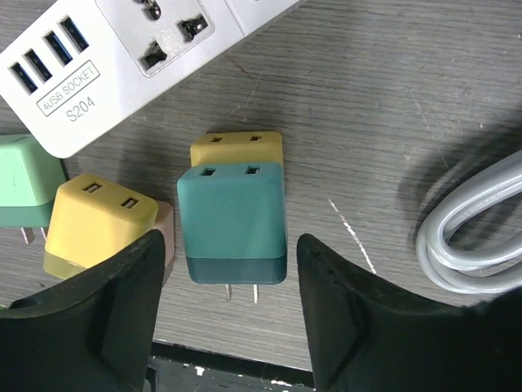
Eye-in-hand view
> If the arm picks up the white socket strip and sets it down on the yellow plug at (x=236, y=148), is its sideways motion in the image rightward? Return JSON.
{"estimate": "yes"}
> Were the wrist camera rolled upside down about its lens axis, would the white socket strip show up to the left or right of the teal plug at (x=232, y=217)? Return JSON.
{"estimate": "right"}
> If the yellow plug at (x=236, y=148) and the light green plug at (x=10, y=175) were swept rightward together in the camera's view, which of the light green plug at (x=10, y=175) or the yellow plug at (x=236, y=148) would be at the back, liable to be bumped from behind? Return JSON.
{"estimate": "the light green plug"}
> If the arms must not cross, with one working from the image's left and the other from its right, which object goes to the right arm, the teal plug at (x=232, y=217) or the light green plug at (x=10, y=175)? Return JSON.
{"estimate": "the teal plug"}
